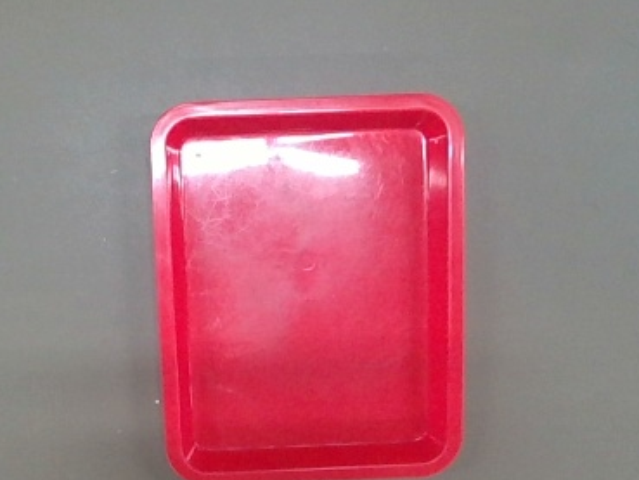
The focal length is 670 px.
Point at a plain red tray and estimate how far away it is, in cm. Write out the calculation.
Position in the image: (309, 291)
Edge pixels: (157, 297), (465, 283)
Size in the image = √((465 - 157)² + (297 - 283)²) = 308 px
Actual size ≈ 26.7 cm
Depth = focal length × actual size / size in the image = 670 × 26.7 / 308 = 58.1 cm
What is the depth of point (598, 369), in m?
0.62
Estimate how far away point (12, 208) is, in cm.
59.6
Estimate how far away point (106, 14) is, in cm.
57.5
